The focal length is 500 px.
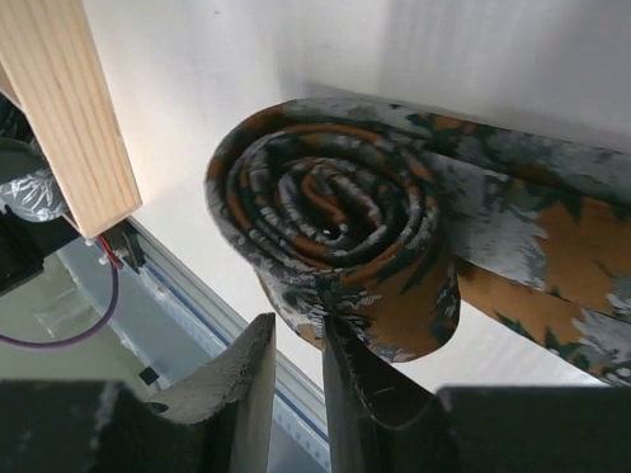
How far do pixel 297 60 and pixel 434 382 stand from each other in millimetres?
164

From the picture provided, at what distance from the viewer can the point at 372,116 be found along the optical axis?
6.09 inches

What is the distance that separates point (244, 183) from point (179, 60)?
0.111 metres

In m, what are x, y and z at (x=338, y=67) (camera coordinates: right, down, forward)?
(0.007, -0.056, 0.163)

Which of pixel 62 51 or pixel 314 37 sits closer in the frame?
pixel 314 37

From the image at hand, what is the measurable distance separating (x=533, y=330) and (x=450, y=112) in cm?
7.3

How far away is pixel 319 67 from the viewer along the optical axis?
16.9 cm

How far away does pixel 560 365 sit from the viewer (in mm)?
172

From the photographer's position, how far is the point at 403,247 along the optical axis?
0.417 ft

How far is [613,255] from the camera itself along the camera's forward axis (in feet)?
0.388

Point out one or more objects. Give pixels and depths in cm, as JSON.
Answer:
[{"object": "coil", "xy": [328, 211], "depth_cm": 14.0}]

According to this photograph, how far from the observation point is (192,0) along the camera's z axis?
0.194 m

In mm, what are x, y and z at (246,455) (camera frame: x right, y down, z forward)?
(-11, 35, 75)

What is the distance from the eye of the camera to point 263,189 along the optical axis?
146 mm

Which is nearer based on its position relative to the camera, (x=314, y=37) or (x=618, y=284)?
(x=618, y=284)

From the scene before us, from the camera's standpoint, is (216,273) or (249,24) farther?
(216,273)

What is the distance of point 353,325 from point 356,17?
0.302ft

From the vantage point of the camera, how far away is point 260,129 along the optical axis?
16.2 cm
